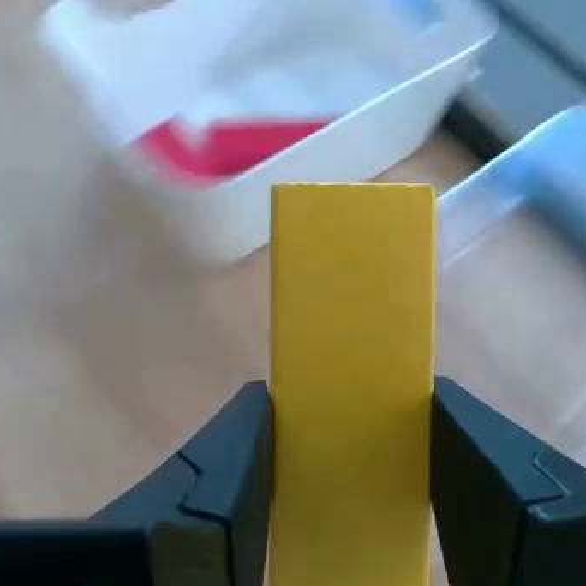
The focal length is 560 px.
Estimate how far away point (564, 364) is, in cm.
29.6
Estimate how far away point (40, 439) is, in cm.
25.8
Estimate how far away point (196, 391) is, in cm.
27.4
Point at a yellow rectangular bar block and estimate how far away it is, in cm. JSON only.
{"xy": [353, 230], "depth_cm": 9.3}
